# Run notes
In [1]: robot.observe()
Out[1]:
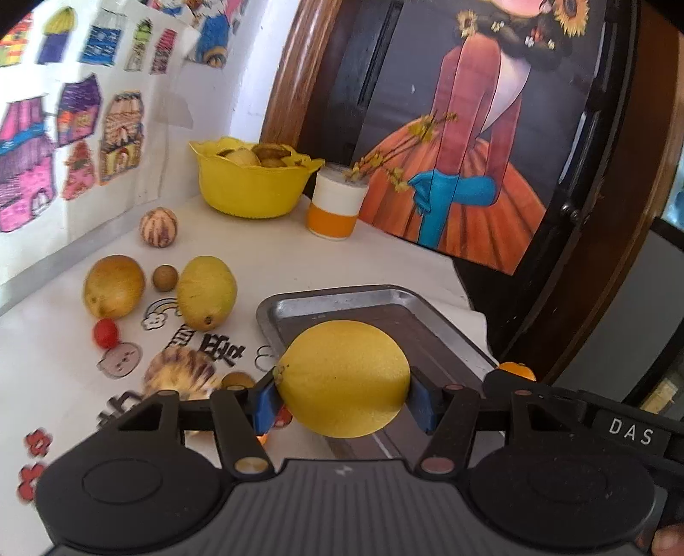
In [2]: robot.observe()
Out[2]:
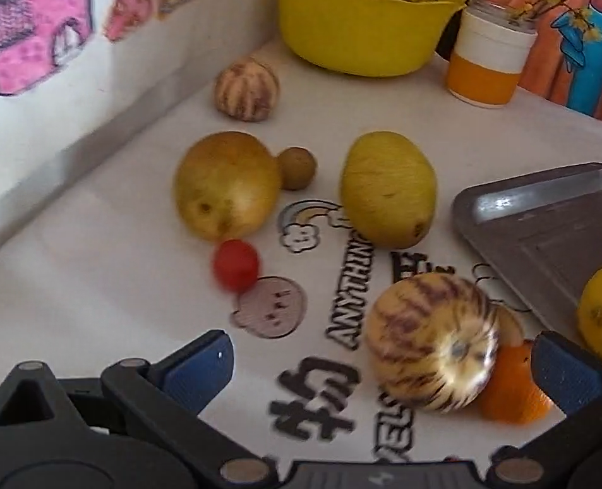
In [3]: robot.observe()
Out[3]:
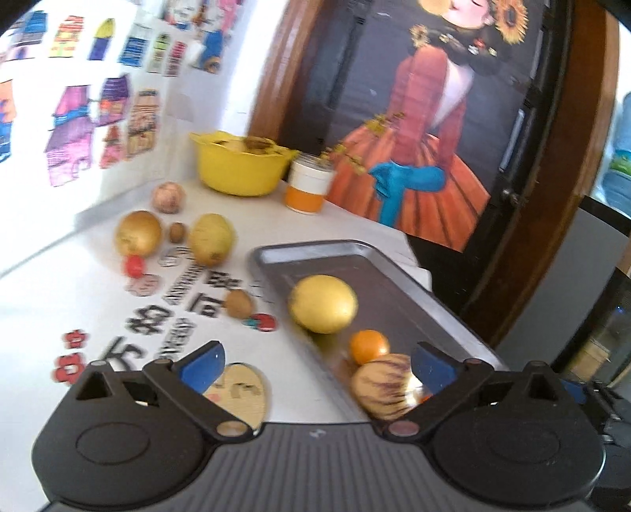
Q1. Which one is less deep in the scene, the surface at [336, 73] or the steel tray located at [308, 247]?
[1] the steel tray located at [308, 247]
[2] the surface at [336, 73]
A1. 1

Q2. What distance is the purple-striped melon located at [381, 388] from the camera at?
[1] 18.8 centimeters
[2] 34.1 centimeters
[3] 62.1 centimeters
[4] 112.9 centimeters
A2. 1

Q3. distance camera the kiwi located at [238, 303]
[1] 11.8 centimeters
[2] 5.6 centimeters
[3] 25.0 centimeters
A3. 3

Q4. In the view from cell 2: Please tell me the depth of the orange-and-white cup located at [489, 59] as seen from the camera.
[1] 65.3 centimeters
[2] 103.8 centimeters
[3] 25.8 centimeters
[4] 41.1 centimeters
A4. 4

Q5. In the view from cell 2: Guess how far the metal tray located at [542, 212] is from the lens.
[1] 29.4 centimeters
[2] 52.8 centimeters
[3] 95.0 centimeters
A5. 1

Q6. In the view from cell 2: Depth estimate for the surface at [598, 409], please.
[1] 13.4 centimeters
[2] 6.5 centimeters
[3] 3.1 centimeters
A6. 2

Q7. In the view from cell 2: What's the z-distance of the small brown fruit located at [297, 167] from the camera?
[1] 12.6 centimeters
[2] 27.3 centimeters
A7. 2

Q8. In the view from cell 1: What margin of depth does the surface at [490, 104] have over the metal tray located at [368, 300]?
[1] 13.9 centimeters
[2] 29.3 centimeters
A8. 2

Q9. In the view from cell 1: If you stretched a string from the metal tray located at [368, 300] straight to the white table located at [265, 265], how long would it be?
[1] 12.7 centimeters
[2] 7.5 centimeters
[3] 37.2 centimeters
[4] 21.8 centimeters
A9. 1

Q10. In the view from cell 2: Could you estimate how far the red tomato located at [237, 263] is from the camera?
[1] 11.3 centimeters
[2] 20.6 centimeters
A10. 2

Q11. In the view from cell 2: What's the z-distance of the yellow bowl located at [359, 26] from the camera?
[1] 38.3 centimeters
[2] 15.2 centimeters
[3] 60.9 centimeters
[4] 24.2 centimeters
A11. 1

